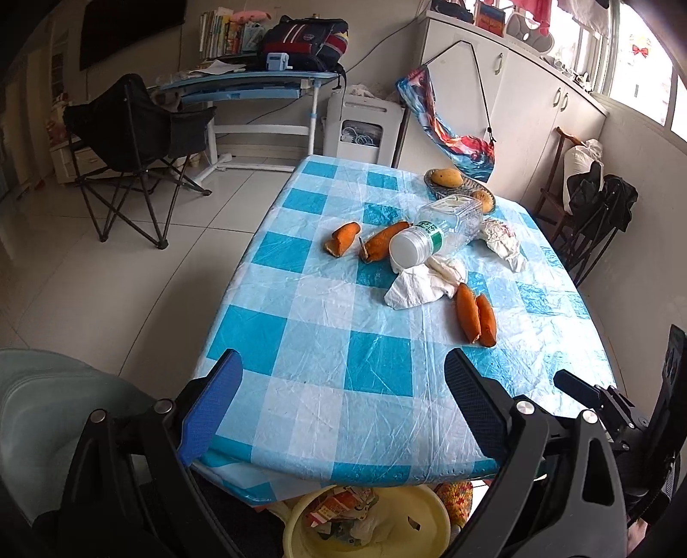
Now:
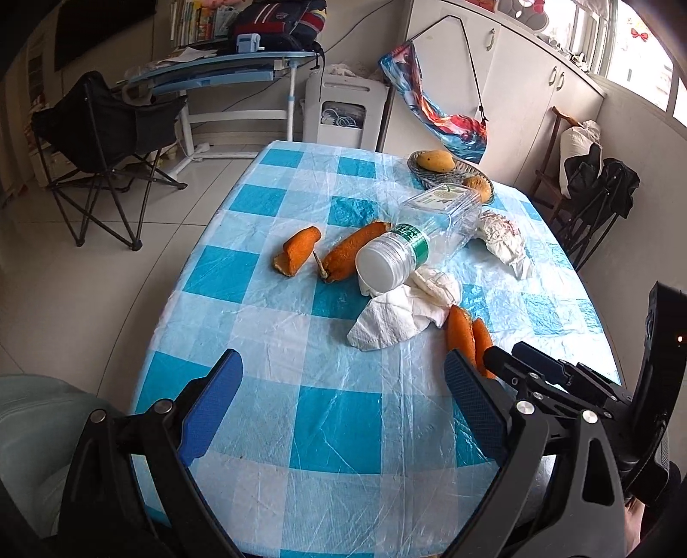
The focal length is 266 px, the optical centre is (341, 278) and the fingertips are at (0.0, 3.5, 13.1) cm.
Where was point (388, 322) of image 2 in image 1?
[414, 288]
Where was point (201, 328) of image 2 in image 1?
[270, 289]
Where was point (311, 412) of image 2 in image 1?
[359, 349]
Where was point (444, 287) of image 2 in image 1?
[454, 268]
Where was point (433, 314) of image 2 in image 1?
[445, 287]
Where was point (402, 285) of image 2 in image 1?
[423, 264]
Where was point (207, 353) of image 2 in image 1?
[276, 306]
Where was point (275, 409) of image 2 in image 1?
[332, 346]
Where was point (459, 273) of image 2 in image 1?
[465, 263]
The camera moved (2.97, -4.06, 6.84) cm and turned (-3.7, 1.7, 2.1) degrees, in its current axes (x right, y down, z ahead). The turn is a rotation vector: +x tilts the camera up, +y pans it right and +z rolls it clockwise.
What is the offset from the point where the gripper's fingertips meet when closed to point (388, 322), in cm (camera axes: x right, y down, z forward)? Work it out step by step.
Match in image 1: (414, 288)
Lens distortion: small
With the camera's turn undone = (414, 288) rotated by (3.7, -1.7, -2.1) degrees = (406, 268)
Shift in y = 268 - 322 = -54 px
Pixels from centre = 268 - 278 = -10 px
Depth = (focal length * move down - pixels from centre * move ahead) / shift = (266 * (-4.06) - (-10) * 6.84) / (-54) = (-1079.96 - (-68.4)) / (-54) = -1011.56 / (-54) = 18.7 cm
Right of the camera = (x - centre x) * depth / focal length = (388 - 341) * 18.7 / 266 = 3.3 cm
Down from the camera = (y - centre y) * depth / focal length = (322 - 278) * 18.7 / 266 = 3.1 cm
From the fingertips = (right, down, depth) - fingertips = (3.3, 3.1, 18.7) - (0.0, 3.5, 13.1) = (3.3, -0.4, 5.6) cm
Would closing now pinch that exact spot? no
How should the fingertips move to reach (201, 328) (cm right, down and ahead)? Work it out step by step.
Match in image 1: (270, 289)
Lens distortion: too large to triangulate
Depth by eye ~ 17.7 cm
Right of the camera ~ -10.6 cm
Down from the camera ~ 3.7 cm
From the fingertips = (right, down, depth) - fingertips = (-10.6, 3.7, 17.7) - (0.0, 3.5, 13.1) = (-10.6, 0.2, 4.6) cm
Would closing now pinch that exact spot? no
